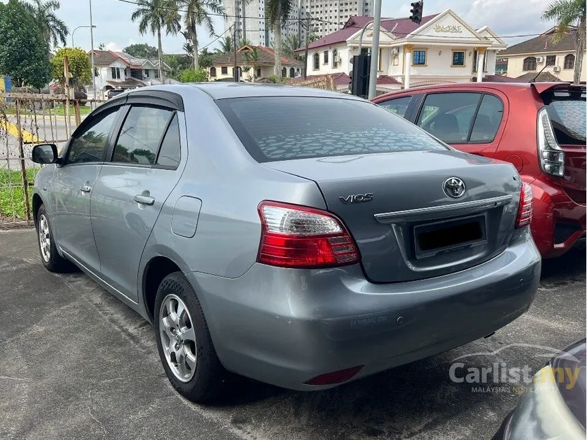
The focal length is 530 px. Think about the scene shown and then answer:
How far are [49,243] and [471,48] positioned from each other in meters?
47.1

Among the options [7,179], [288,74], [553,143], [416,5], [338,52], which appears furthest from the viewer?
[288,74]

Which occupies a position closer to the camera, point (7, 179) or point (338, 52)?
point (7, 179)

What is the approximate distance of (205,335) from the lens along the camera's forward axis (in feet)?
8.20

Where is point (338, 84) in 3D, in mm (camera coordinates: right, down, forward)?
(3648, -11082, 42875)

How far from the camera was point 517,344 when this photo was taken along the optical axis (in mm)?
3475

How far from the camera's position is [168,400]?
285 centimetres

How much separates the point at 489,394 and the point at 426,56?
4551 cm

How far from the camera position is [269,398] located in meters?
2.85

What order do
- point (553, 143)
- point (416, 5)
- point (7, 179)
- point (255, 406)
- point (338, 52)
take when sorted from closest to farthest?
point (255, 406) < point (553, 143) < point (7, 179) < point (416, 5) < point (338, 52)

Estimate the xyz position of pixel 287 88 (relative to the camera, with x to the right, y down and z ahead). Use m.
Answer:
(-0.04, -0.88, 3.53)

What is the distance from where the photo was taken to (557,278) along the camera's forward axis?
4770 mm

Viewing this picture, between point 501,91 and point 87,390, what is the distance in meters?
3.98

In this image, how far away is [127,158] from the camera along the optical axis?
11.0 feet

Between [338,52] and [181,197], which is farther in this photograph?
[338,52]

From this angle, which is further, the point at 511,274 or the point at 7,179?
the point at 7,179

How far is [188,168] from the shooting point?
107 inches

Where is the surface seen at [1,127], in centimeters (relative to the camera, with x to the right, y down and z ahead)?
(-396, -126, 712)

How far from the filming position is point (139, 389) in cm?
297

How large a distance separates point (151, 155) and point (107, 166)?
0.59 metres

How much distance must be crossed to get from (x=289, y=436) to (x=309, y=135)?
1.53 metres

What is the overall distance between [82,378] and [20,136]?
488cm

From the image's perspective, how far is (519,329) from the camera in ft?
12.2
